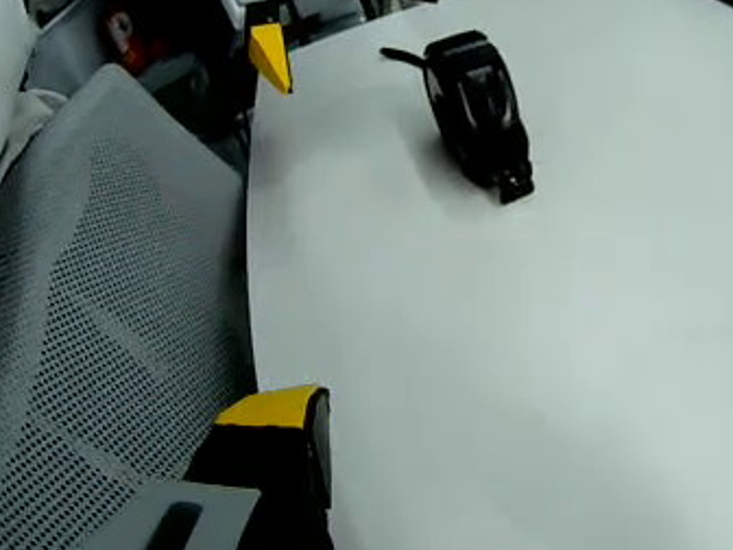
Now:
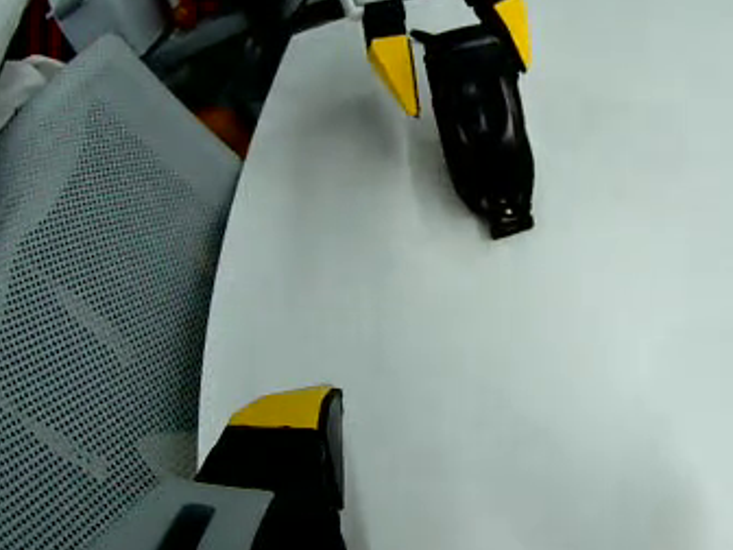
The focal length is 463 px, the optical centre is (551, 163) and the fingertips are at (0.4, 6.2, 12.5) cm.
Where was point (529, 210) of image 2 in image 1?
[530, 176]
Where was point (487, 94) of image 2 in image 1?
[492, 83]
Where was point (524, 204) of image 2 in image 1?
[526, 172]
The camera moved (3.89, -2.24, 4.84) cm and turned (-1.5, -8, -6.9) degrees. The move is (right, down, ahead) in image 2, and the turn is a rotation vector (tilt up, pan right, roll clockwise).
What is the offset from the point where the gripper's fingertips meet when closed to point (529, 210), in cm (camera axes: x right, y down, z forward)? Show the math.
Match in image 1: (530, 176)
Lens distortion: small
With the camera's turn undone = (530, 176) rotated by (1.5, 8, 6.9) degrees = (594, 165)
Disparity in x = 594 - 529 = 65 px
Pixels from centre = 594 - 551 = 43 px
Depth = (focal length × move right - pixels from centre × move ahead) / disparity = (463 × 3.89 - 43 × 4.84) / 65 = (1801.07 - 208.12) / 65 = 1592.95 / 65 = 24.5 cm
Right of the camera = (x - centre x) × depth / focal length = (529 - 551) × 24.5 / 463 = -1.2 cm
Down from the camera = (y - centre y) × depth / focal length = (210 - 163) × 24.5 / 463 = 2.5 cm
Offset = (right, down, depth) - fingertips = (-1.2, 2.5, 24.5) - (0.4, 6.2, 12.5) = (-1.6, -3.7, 12.0) cm
Between the fingers? no
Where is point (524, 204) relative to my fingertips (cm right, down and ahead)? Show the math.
Match in image 1: (526, 172)
Lens distortion: small
With the camera's turn undone = (526, 172) rotated by (1.5, 8, 6.9) degrees = (590, 161)
Disparity in x = 590 - 524 = 66 px
Pixels from centre = 590 - 551 = 39 px
Depth = (focal length × move right - pixels from centre × move ahead) / disparity = (463 × 3.89 - 39 × 4.84) / 66 = (1801.07 - 188.76) / 66 = 1612.31 / 66 = 24.4 cm
Right of the camera = (x - centre x) × depth / focal length = (524 - 551) × 24.4 / 463 = -1.4 cm
Down from the camera = (y - centre y) × depth / focal length = (204 - 163) × 24.4 / 463 = 2.2 cm
Offset = (right, down, depth) - fingertips = (-1.4, 2.2, 24.4) - (0.4, 6.2, 12.5) = (-1.8, -4.0, 11.9) cm
Between the fingers? no
